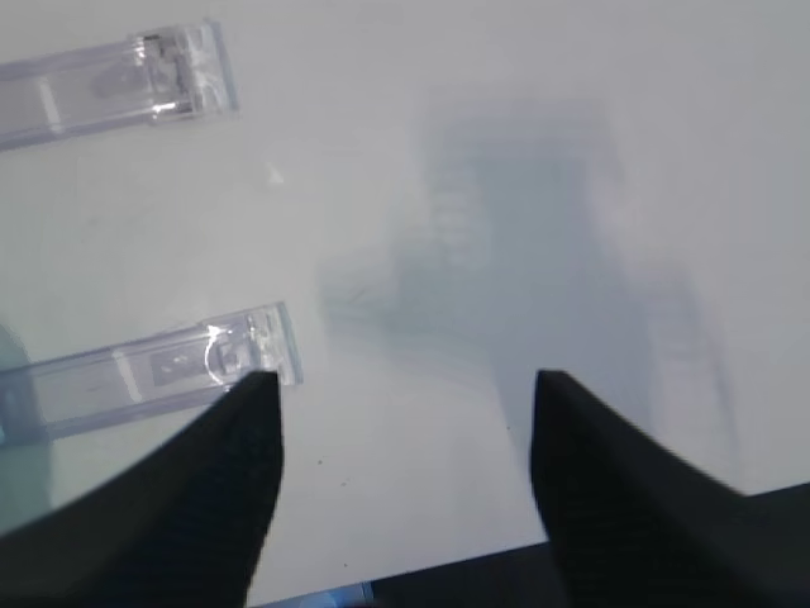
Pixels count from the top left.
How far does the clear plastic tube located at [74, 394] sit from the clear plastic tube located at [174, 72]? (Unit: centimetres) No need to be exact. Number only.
14
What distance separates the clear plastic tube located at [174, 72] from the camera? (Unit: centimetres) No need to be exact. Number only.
26
